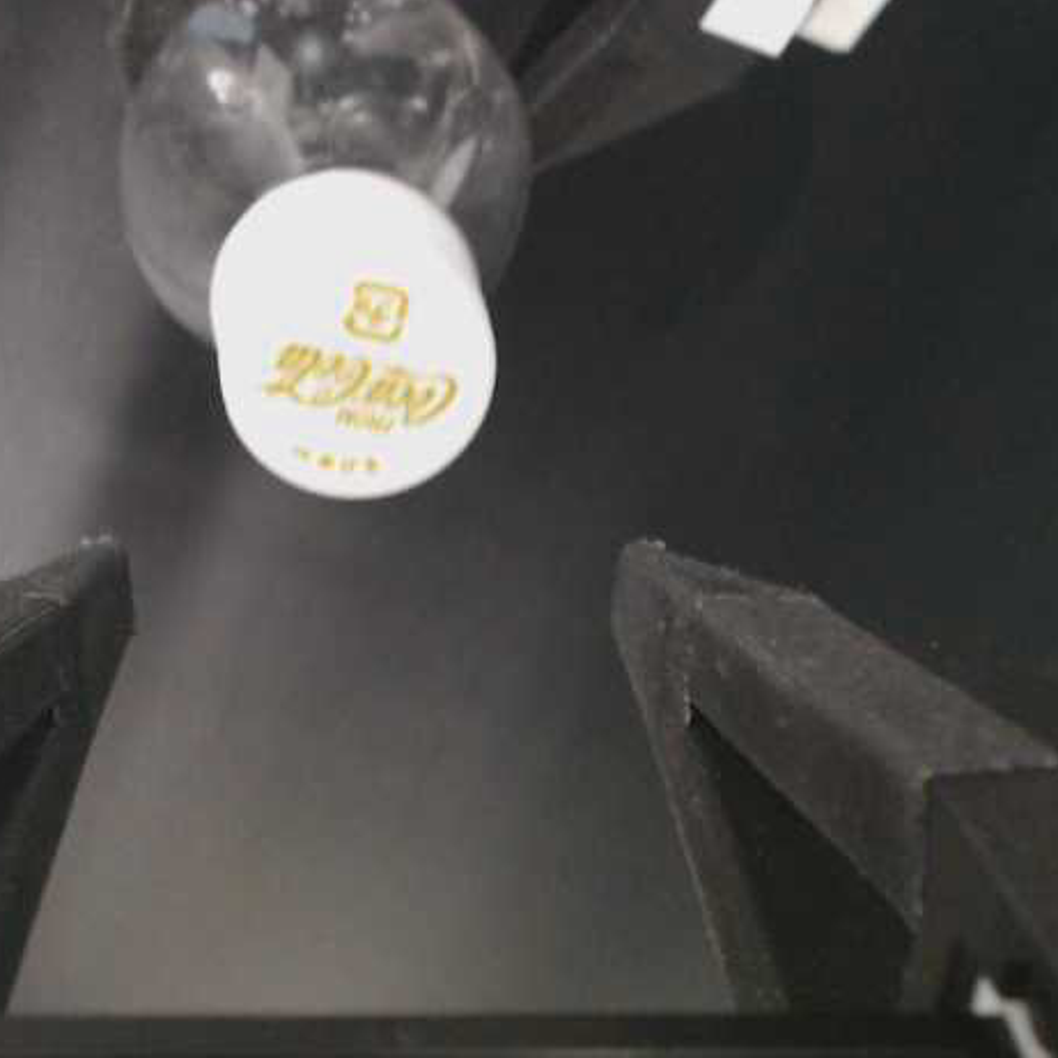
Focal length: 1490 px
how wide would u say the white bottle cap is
28 millimetres
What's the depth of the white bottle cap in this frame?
153 millimetres
